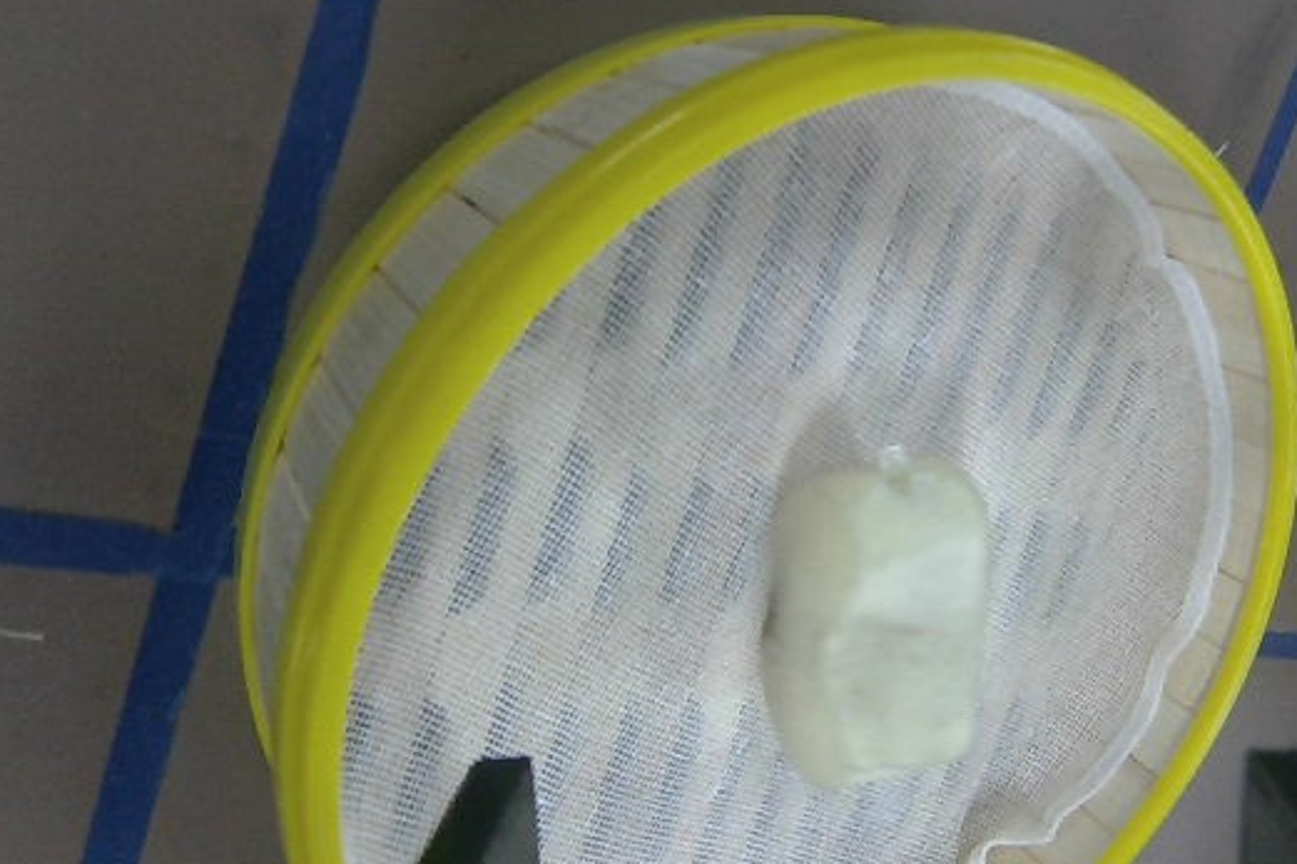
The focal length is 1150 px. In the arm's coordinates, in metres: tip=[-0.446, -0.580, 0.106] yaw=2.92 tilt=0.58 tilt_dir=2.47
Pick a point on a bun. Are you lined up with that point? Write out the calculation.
Bun: pixel (870, 613)
Spot straight below the gripper: (651, 549)
Gap right in the picture ≈ 0.052 m
Gap up in the picture ≈ -0.031 m
Picture right, in the arm's axes = (cos(yaw), sin(yaw)) = (cos(2.92), sin(2.92)) = (-0.976, 0.220)
Picture up, in the arm's axes = (-sin(yaw), cos(yaw)) = (-0.220, -0.976)
Move = gap right × picture right + gap up × picture up = 0.052 × (-0.976, 0.220) + (-0.031) × (-0.220, -0.976) = (-0.044, 0.042) m
New position = tip + move = (-0.446, -0.580) + (-0.044, 0.042) = (-0.490, -0.538) m
Distance to move = √((-0.044)² + 0.042²) = 0.061 m
Lined up (within 0.02 m)? 0.061 ≥ 0.02, so no
